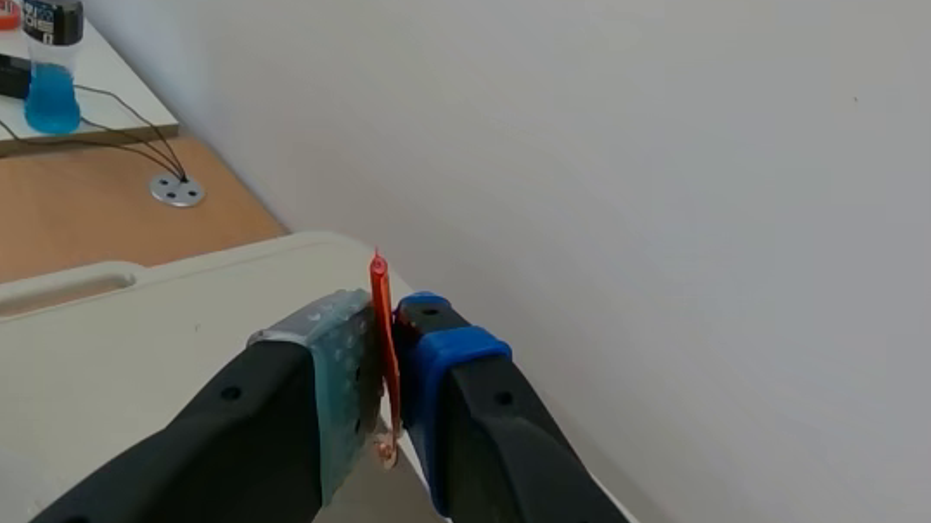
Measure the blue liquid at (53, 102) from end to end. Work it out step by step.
Real span ≈ 9.4 cm
Edge pixels: (50, 134), (57, 65)
Span in the image = sqrt((57 - 50)^2 + (134 - 65)^2) = 69 px
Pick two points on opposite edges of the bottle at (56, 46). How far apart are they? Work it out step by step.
Real span ≈ 5.7 cm
Edge pixels: (30, 46), (77, 46)
Span in the image = 77 - 30 = 47 px
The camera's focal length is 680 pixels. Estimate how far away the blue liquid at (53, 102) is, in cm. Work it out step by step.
Distance = focal length * real span / span in the image = 680 * 9.4 / 69 = 92.6 cm
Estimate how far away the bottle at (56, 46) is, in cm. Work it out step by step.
Distance = focal length * real span / span in the image = 680 * 5.7 / 47 = 82.5 cm
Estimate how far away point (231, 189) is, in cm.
100.6
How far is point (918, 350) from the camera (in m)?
0.490
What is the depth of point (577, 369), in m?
0.699
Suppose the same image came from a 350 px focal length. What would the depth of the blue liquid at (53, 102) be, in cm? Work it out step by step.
Distance = focal length * real span / span in the image = 350 * 9.4 / 69 = 47.7 cm
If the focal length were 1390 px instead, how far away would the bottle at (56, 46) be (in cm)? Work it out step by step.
Distance = focal length * real span / span in the image = 1390 * 5.7 / 47 = 168.6 cm
